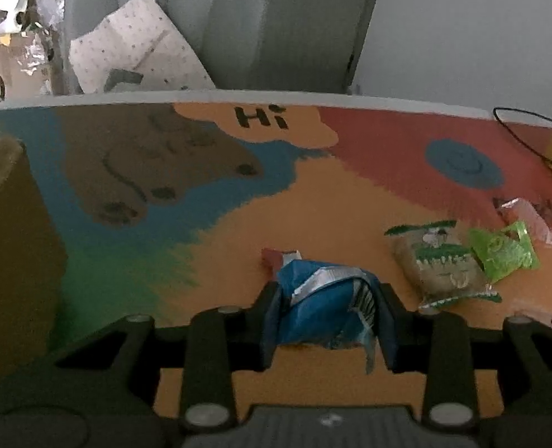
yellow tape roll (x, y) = not in the image
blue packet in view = yes
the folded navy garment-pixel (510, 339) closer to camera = no folded navy garment in view
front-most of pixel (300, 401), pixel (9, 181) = pixel (9, 181)
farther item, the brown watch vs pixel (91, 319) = brown watch not visible
